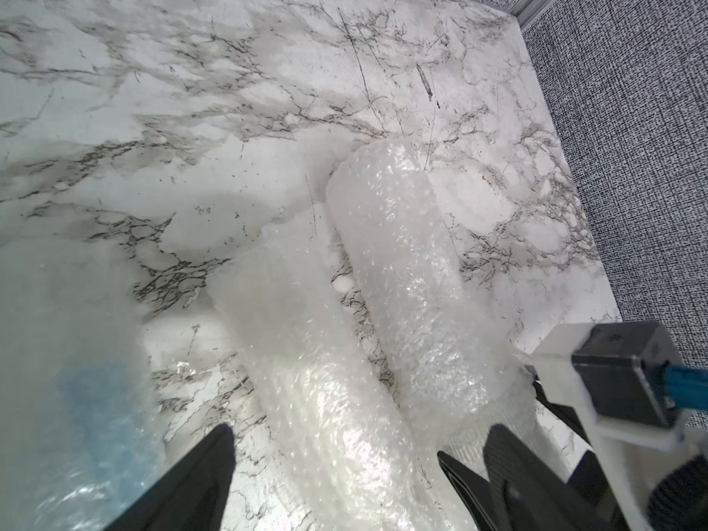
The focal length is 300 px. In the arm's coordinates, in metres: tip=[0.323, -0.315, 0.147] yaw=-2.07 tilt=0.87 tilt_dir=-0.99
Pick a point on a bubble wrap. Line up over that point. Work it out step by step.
Bubble wrap: pixel (332, 413)
Where the gripper would land: (279, 403)
Gap right in the image ≈ 0.026 m
Gap up in the image ≈ -0.005 m
Image right, in the arm's axes = (cos(yaw), sin(yaw)) = (cos(-2.07), sin(-2.07)) = (-0.479, -0.878)
Image up, in the arm's axes = (-sin(yaw), cos(yaw)) = (0.878, -0.479)
Move = gap right * image right + gap up * image up = 0.026 * (-0.479, -0.878) + (-0.005) * (0.878, -0.479) = (-0.017, -0.020) m
Target = tip + move = (0.323, -0.315) + (-0.017, -0.020) = (0.306, -0.335) m
Length of the move = sqrt((-0.017)^2 + (-0.020)^2) = 0.026 m
Lined up before the move (within 0.02 m)? 0.026 >= 0.02, so no
